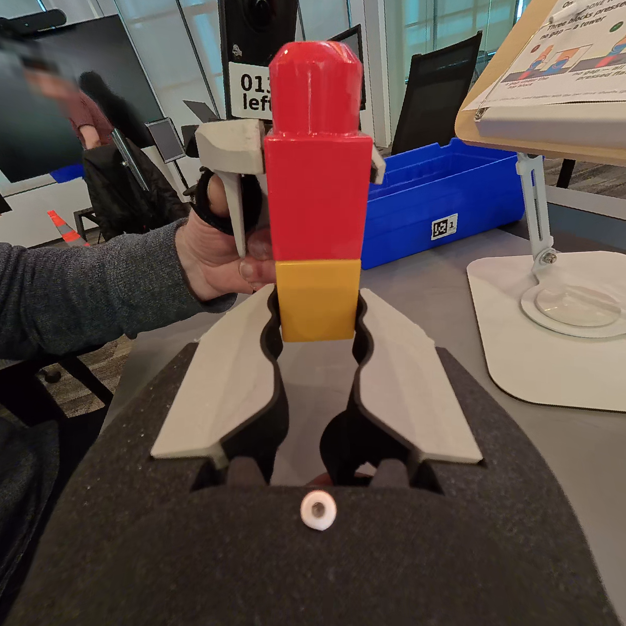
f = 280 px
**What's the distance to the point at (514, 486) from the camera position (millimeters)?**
That's 56 millimeters.

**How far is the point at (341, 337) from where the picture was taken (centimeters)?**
It's about 12.5 centimeters away.

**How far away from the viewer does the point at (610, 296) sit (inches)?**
Roughly 10.8 inches from the viewpoint.

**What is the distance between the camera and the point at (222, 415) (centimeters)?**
That's 6.9 centimeters.

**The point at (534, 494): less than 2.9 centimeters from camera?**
No

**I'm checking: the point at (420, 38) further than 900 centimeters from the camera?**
No

